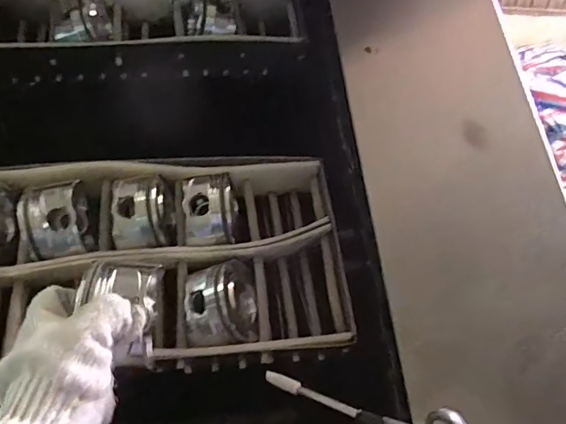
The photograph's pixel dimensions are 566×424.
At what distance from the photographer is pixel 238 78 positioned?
2.190 ft

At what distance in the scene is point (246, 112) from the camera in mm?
680

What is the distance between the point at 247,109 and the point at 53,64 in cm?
26.3

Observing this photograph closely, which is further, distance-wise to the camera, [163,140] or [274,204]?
[163,140]

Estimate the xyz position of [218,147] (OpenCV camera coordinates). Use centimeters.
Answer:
(-9.7, -9.6, 69.3)

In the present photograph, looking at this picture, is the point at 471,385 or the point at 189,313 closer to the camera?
the point at 189,313

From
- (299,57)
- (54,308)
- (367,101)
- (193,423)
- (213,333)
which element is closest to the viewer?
(54,308)

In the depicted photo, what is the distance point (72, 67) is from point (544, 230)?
23.71 inches

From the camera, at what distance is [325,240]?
520 mm

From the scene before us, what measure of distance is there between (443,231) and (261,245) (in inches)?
7.81

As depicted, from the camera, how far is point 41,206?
46.4cm

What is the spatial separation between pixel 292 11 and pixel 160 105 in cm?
23.3

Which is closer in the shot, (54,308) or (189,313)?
(54,308)

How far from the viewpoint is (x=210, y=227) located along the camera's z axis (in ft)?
1.588

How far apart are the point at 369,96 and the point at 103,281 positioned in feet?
1.151

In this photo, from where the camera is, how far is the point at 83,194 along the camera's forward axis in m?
0.528

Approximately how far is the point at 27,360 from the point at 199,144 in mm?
452

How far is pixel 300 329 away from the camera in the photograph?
0.526 metres

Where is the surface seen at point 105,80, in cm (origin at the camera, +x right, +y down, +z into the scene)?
(-24.5, -18.2, 63.9)

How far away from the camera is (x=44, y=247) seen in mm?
461

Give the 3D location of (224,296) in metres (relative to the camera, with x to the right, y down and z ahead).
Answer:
(-0.055, 0.081, 0.438)

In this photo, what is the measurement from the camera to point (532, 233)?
1.487 ft

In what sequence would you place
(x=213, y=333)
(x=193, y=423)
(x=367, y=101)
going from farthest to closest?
(x=193, y=423), (x=367, y=101), (x=213, y=333)
